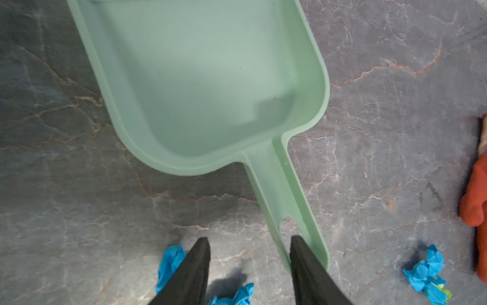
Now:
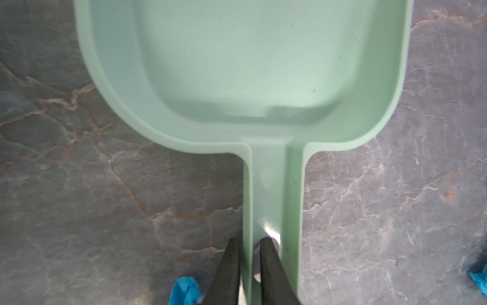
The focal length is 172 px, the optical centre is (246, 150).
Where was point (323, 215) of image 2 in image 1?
hidden
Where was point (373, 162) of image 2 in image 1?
[331, 171]
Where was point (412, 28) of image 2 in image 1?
[368, 71]
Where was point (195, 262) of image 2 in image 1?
[183, 235]
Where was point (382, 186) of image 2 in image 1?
[336, 191]
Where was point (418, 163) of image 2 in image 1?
[366, 176]
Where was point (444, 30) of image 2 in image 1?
[393, 75]
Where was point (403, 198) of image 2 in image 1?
[352, 203]
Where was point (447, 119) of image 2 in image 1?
[392, 144]
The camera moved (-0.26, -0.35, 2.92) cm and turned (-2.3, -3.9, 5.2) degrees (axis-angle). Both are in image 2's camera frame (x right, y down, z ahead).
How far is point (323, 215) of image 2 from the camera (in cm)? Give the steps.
Same point in image 1: hidden, so can't triangulate
Depth ≈ 11.5 cm
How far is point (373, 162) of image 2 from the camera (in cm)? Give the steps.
Same point in image 1: (331, 171)
Lens distortion: small
With the camera's turn undone = (331, 171) rotated by (2.3, 3.9, -5.2) degrees = (347, 156)
Parallax in x = 347 - 373 = -26 px
Pixels from centre = 347 - 246 = 101 px
Depth = (focal length * move right - pixels from centre * move ahead) / parallax = (172 * (-0.26) - 101 * 2.92) / (-26) = (-44.72 - 294.92) / (-26) = -339.64 / (-26) = 13.1 cm
